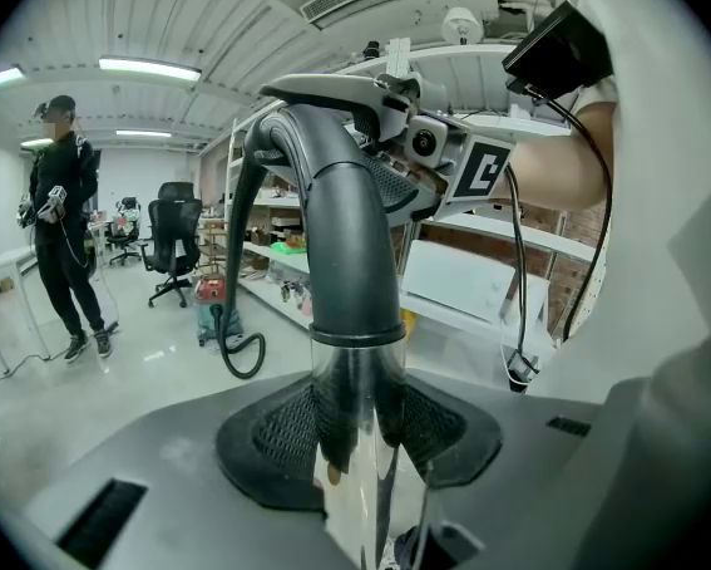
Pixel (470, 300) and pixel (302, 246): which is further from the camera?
pixel (302, 246)

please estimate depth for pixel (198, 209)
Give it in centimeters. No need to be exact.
141 centimeters

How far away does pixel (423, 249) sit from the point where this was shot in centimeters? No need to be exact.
81 centimeters

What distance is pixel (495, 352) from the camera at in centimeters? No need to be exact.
120 centimeters

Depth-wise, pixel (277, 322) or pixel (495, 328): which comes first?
pixel (495, 328)

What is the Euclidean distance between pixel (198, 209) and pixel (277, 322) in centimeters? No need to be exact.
131 centimeters

